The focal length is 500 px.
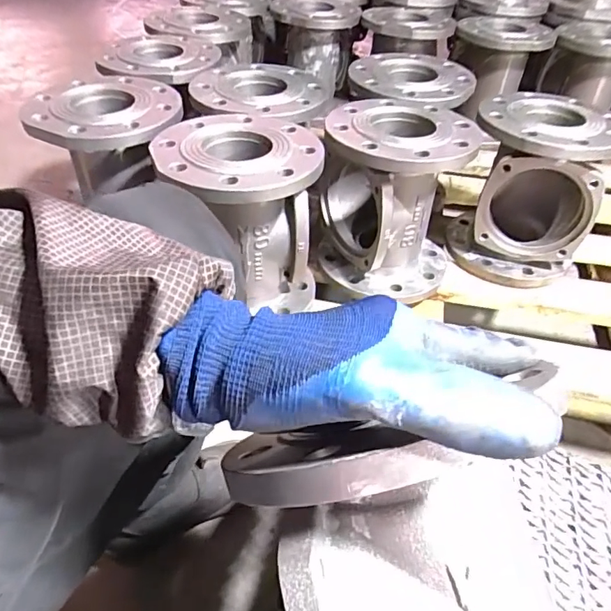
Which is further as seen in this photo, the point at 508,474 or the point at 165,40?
the point at 165,40

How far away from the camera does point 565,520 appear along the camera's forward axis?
1.560ft

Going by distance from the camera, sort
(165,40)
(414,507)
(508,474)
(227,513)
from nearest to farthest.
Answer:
(414,507) → (508,474) → (227,513) → (165,40)

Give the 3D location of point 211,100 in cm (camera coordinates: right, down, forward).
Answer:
(-12.7, -27.6, 67.6)

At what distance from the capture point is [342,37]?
3.393 ft

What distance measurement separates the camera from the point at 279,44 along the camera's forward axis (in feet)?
3.95

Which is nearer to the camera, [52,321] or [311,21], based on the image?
[52,321]

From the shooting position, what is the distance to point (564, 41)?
0.94m

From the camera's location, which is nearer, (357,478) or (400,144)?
(357,478)

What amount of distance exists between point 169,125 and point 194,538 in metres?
0.52

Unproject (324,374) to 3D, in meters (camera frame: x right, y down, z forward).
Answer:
(0.007, 0.027, 0.193)

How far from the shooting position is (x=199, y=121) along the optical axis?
0.62m

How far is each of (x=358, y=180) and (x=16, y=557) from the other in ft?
1.96

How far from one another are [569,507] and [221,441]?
1.445ft

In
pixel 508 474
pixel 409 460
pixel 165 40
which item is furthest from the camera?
pixel 165 40

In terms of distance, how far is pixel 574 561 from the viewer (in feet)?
1.48

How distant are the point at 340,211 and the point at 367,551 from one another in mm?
560

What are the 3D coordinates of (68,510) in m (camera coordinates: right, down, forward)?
(-0.147, 0.127, 0.311)

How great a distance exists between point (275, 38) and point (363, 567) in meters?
1.22

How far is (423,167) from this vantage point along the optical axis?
22.06 inches

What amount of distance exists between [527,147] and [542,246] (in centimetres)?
16.8

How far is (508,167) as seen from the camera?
2.195ft

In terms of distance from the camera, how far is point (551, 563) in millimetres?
448
